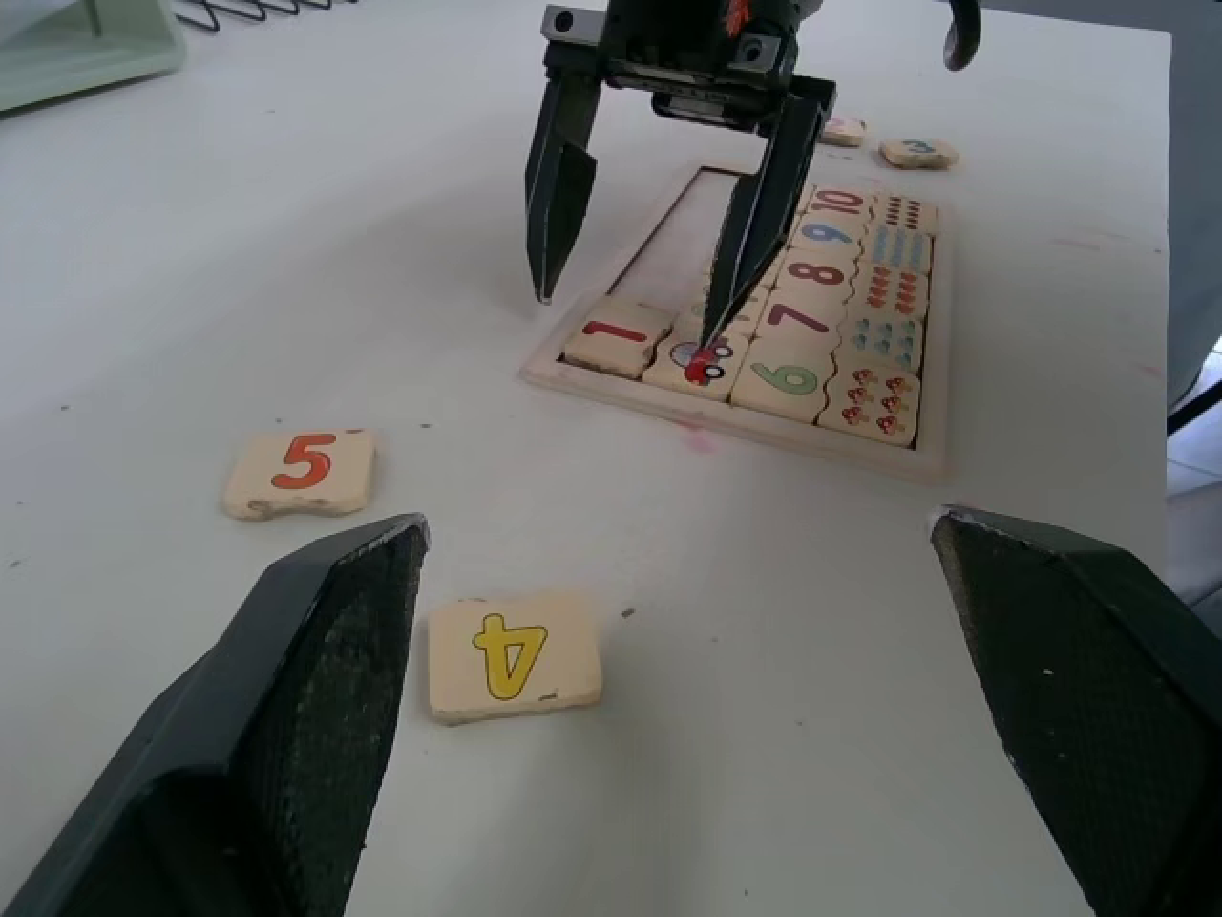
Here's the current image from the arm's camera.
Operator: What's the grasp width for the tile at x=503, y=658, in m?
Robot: 0.035 metres
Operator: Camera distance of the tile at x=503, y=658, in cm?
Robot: 15.5 centimetres
